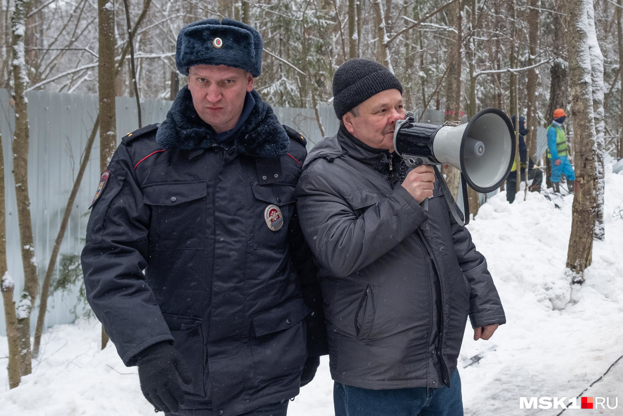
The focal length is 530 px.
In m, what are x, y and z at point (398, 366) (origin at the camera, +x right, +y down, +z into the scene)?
(0.33, 0.61, 2.01)

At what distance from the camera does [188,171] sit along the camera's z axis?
6.45 feet

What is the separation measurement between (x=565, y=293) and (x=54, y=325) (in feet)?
18.3

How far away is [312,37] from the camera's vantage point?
10609 mm

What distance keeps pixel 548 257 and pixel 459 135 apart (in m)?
5.58

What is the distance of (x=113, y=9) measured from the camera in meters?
4.34

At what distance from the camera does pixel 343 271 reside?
1925 millimetres

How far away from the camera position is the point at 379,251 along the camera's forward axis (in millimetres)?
1912

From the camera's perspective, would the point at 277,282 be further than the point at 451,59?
No

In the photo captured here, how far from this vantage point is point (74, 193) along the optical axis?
16.2 feet

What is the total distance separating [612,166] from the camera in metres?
15.7

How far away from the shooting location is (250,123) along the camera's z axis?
207cm

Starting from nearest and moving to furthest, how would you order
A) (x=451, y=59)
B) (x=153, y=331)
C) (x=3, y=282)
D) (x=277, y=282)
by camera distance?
1. (x=153, y=331)
2. (x=277, y=282)
3. (x=3, y=282)
4. (x=451, y=59)

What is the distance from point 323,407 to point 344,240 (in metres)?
2.37

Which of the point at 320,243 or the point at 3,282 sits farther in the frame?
the point at 3,282

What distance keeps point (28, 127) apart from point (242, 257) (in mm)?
3235

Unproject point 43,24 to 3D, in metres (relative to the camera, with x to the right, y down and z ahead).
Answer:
(-7.44, -5.09, 14.59)

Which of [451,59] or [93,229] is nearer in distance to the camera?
[93,229]

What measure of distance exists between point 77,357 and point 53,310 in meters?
1.00

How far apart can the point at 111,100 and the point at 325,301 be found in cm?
299

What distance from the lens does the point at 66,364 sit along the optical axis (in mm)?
4727

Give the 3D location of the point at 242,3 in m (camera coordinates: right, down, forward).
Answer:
(-0.81, -2.39, 6.14)

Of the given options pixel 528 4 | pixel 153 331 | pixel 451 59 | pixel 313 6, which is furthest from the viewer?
pixel 313 6
